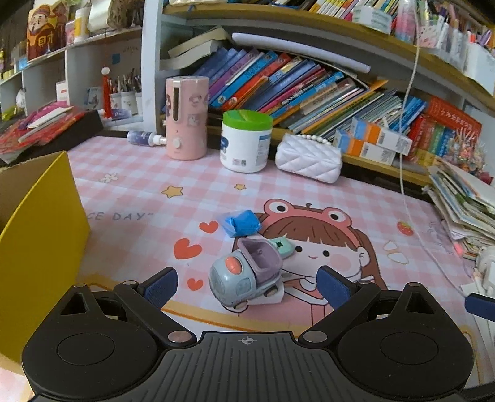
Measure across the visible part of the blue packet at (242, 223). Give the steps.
True size ≈ 4.6 cm
Opposite edges: (222, 227), (259, 220)
Size in the image = sqrt((259 - 222)^2 + (227 - 220)^2) = 38 px
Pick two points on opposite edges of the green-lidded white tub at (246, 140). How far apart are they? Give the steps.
True size ≈ 8.8 cm
Opposite edges: (220, 138), (269, 144)
Size in the image = sqrt((269 - 220)^2 + (144 - 138)^2) = 49 px
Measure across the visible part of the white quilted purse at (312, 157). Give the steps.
True size ≈ 12.2 cm
Opposite edges: (277, 147), (342, 166)
Size in the image = sqrt((342 - 277)^2 + (166 - 147)^2) = 68 px
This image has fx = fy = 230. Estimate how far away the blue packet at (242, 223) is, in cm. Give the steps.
Distance = focal length * true size / size in the image = 230 * 4.6 / 38 = 27.8 cm
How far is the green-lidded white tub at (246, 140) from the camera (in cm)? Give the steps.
Distance = focal length * true size / size in the image = 230 * 8.8 / 49 = 41.3 cm
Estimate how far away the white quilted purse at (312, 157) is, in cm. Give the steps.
Distance = focal length * true size / size in the image = 230 * 12.2 / 68 = 41.3 cm
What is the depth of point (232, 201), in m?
0.35
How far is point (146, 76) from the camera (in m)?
0.41
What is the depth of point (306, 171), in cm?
41.0
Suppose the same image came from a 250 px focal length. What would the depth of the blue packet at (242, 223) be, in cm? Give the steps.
Distance = focal length * true size / size in the image = 250 * 4.6 / 38 = 30.3 cm
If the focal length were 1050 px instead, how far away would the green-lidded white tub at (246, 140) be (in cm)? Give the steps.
Distance = focal length * true size / size in the image = 1050 * 8.8 / 49 = 188.6 cm
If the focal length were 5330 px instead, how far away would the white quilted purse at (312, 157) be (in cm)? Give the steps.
Distance = focal length * true size / size in the image = 5330 * 12.2 / 68 = 956.3 cm
